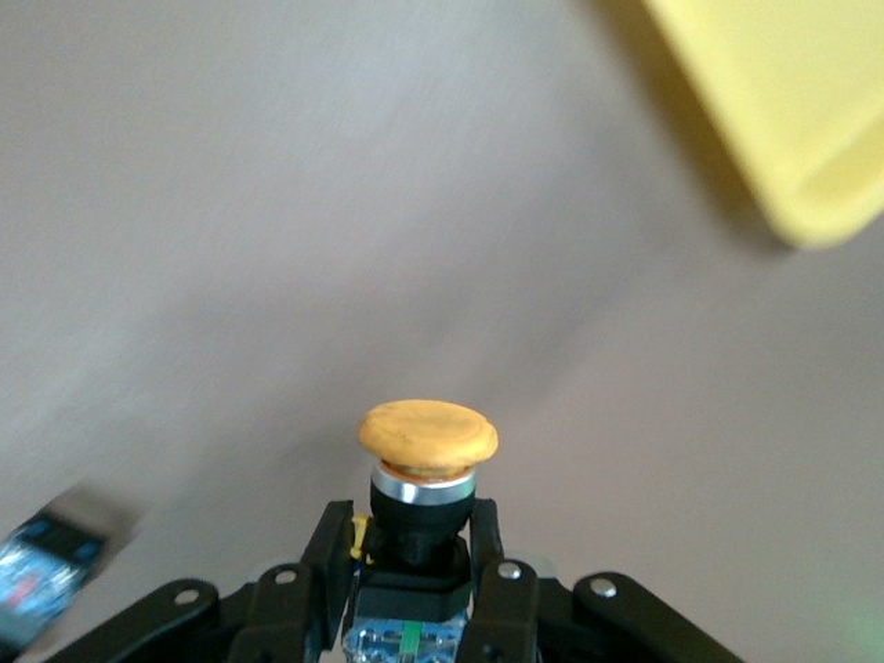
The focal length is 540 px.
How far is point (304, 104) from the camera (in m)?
0.226
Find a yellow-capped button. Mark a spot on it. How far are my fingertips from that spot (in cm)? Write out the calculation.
Where the fingertips would meet: at (410, 528), depth ≈ 16.4 cm
Yellow-capped button: at (431, 441), depth ≈ 13.7 cm
Ahead = object depth - fingertip depth = 13.7 - 16.4 = -2.7 cm
Right of the fingertips ≈ 0.7 cm
Down from the fingertips ≈ -3.2 cm
Total distance = sqrt(ahead^2 + right^2 + down^2) = sqrt((-2.7)^2 + 0.7^2 + (-3.2)^2) = 4.2 cm
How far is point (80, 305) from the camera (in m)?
0.228
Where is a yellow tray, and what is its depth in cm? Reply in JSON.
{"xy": [788, 72], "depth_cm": 26.2}
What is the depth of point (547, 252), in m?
0.261
